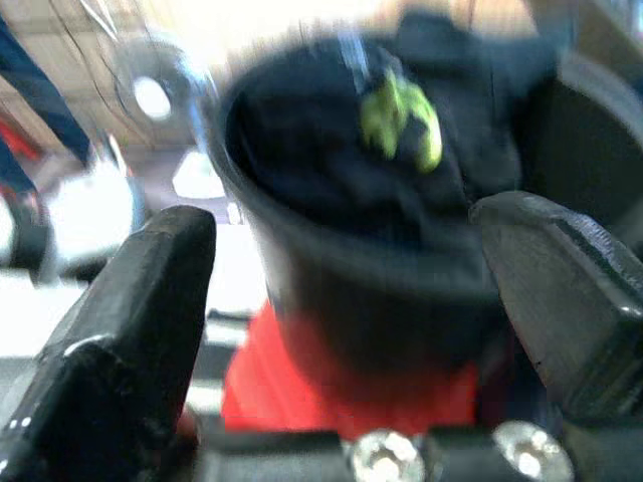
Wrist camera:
Operator: As seen in the photo, which lies farther from the camera: the surface at <351, 173> or the surface at <612, 395>?
A. the surface at <351, 173> B. the surface at <612, 395>
Robot: A
Operator: Do you think the surface at <614, 102> or the surface at <544, 243> is closer to the camera?
A. the surface at <544, 243> B. the surface at <614, 102>
Robot: A
Operator: For my depth test, please say which of the surface at <585, 255> and the surface at <266, 91> is the farther object.
A. the surface at <585, 255> B. the surface at <266, 91>
Robot: B
Operator: how far away is the surface at <586, 105> from the camera in this shot
A. 10.9 inches B. 6.4 inches
Robot: A
